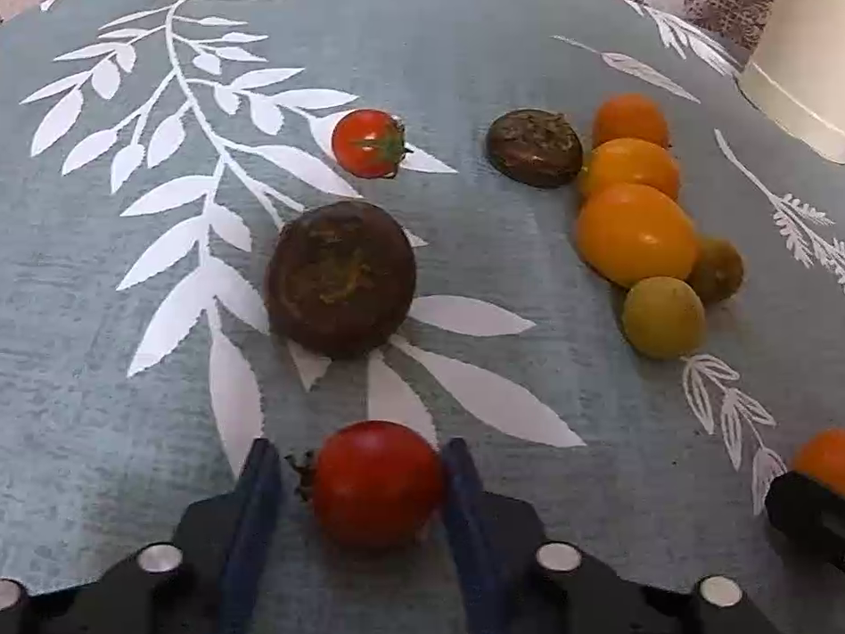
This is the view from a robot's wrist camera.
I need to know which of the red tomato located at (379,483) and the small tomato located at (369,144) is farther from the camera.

small tomato

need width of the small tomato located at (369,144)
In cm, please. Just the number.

3

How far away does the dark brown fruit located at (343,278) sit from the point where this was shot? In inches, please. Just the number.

6

